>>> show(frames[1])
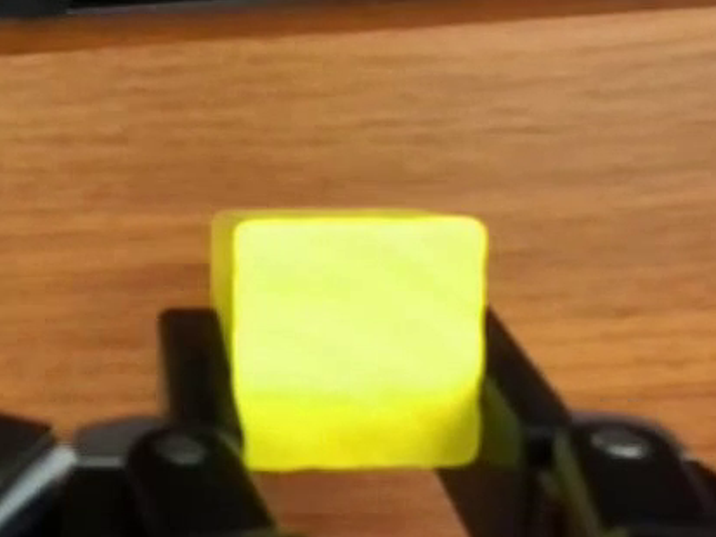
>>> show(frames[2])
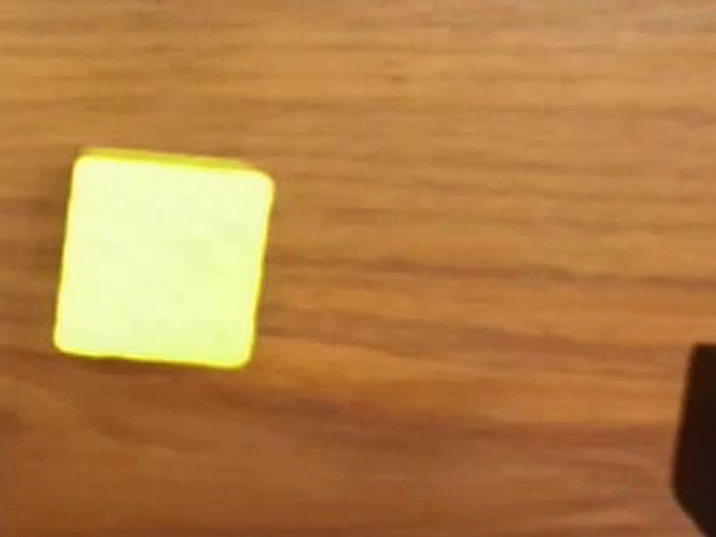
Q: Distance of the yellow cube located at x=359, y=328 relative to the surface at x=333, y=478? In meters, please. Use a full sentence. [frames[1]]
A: From the surface at x=333, y=478 to the yellow cube located at x=359, y=328 it is 0.074 m.
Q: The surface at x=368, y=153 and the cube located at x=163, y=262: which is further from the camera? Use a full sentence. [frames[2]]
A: Looking at the surface at x=368, y=153 and the cube located at x=163, y=262, the one further back is the surface at x=368, y=153.
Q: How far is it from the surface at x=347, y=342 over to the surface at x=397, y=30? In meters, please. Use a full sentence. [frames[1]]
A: The direct distance between the surface at x=347, y=342 and the surface at x=397, y=30 works out to 0.077 m.
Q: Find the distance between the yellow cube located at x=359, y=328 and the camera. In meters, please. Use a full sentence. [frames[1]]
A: The depth of the yellow cube located at x=359, y=328 is 0.159 m.
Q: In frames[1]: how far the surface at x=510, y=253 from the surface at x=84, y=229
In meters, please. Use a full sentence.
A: A straight line from the surface at x=510, y=253 to the surface at x=84, y=229 would be 0.073 m long.
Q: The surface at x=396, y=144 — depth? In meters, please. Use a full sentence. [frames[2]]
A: From where the picture was taken, the surface at x=396, y=144 is about 0.235 m away.
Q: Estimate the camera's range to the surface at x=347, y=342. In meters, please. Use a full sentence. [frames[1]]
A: Seen from the camera, the surface at x=347, y=342 lies at a depth of 0.159 m.
